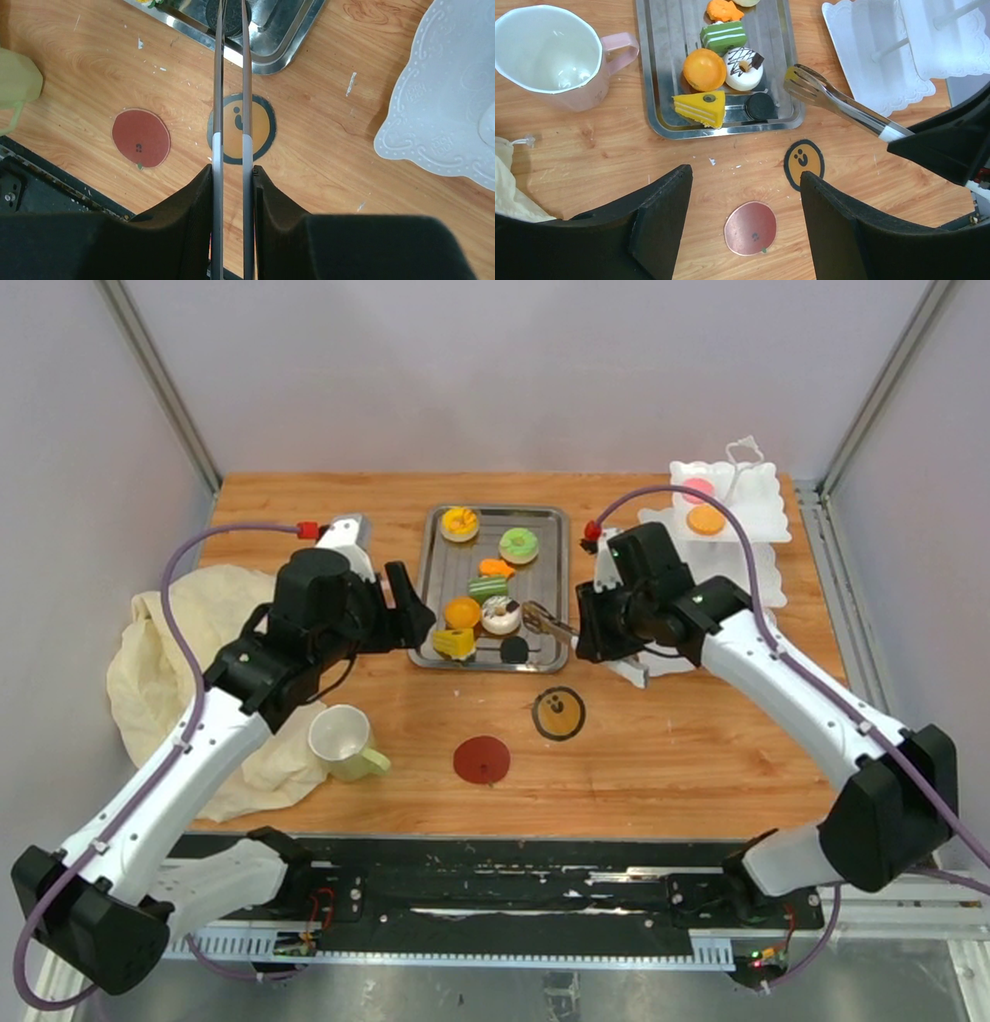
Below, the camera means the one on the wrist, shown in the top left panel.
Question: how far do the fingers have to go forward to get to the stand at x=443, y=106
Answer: Around 10.7 cm

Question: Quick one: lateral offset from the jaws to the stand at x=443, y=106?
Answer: Right by 20.6 cm

